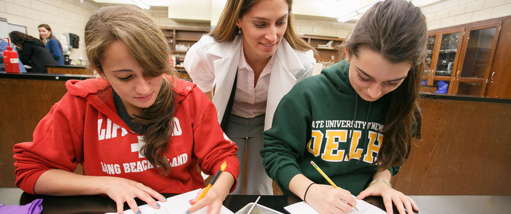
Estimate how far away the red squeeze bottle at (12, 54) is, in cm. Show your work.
Edges: (7, 37), (13, 72)
True size ≈ 24.7 cm
Size in pixels = √((13 - 7)² + (72 - 37)²) = 36 px
Focal length ≈ 240 px
Depth = focal length × true size / size in pixels = 240 × 24.7 / 36 = 164.7 cm
